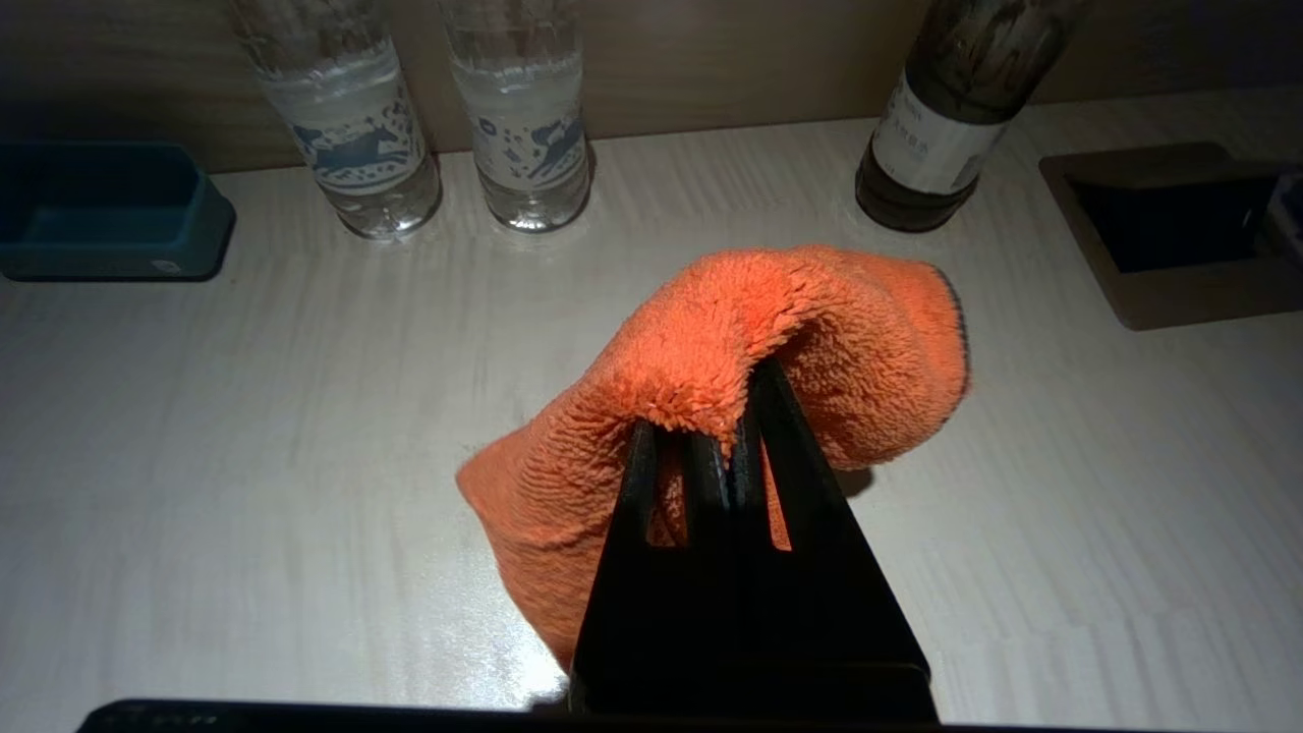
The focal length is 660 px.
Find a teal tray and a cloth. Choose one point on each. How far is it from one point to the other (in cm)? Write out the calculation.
Teal tray: at (102, 209), depth ≈ 38.0 cm
Cloth: at (814, 336), depth ≈ 13.5 cm
Difference across the image ≈ 36.5 cm
Depth difference = 38.0 - 13.5 = 24.5 cm
Total distance = sqrt(difference across the image^2 + depth difference^2) = sqrt(36.5^2 + 24.5^2) = 44.0 cm
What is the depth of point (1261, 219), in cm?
41.8
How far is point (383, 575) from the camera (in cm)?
31.0
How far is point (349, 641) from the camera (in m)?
0.297
